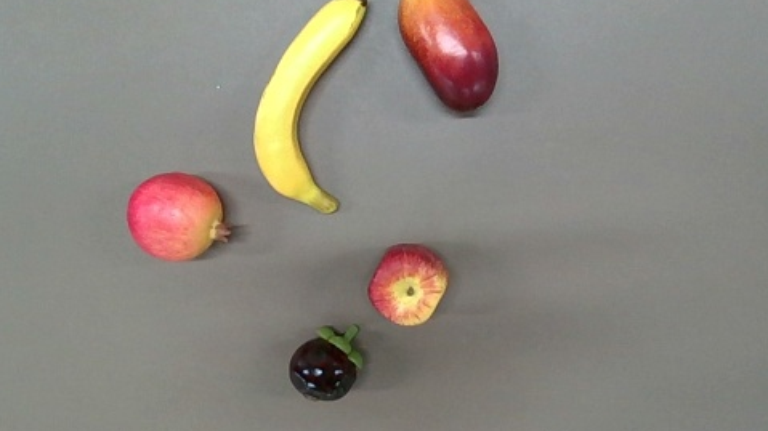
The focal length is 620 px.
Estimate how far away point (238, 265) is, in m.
0.591
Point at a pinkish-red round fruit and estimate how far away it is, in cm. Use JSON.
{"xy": [175, 210], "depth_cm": 51.7}
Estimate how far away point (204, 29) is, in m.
0.549
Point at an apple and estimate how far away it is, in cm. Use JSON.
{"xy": [409, 277], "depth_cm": 52.6}
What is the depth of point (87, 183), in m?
0.579
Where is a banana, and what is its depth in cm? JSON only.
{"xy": [335, 24], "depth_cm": 51.4}
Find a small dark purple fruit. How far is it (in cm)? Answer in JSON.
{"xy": [324, 362], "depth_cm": 55.4}
